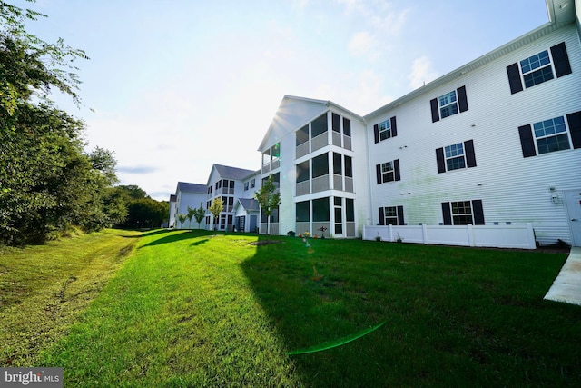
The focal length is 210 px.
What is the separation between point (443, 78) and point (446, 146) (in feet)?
13.0

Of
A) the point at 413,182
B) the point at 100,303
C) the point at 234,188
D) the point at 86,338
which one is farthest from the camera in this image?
the point at 234,188

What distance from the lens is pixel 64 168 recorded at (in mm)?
13062

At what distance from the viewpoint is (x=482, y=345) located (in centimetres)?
235

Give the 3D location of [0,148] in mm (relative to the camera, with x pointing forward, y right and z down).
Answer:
(6453, -8765, -1372)

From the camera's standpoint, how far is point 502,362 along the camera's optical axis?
2.07m

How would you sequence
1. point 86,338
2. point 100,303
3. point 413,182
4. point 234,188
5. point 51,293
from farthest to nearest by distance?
point 234,188, point 413,182, point 51,293, point 100,303, point 86,338

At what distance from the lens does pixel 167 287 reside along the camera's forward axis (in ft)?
16.7

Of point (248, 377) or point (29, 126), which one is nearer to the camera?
point (248, 377)

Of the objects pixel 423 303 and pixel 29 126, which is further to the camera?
pixel 29 126

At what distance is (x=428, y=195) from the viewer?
42.6 feet

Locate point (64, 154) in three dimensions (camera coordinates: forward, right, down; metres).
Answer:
(12.95, -13.68, -2.42)

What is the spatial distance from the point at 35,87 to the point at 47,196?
589 centimetres

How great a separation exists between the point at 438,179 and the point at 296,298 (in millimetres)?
12613

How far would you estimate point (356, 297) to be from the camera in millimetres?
3857

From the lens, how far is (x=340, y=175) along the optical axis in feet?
49.8

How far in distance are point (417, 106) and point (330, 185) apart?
765 centimetres

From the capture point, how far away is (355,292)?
4172 millimetres

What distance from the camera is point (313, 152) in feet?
54.6

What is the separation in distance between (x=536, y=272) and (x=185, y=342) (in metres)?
7.19

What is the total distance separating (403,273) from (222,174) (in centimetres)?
3210

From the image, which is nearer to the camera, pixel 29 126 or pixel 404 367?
pixel 404 367

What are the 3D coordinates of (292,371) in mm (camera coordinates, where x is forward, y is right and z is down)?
(2178, 23, 1805)
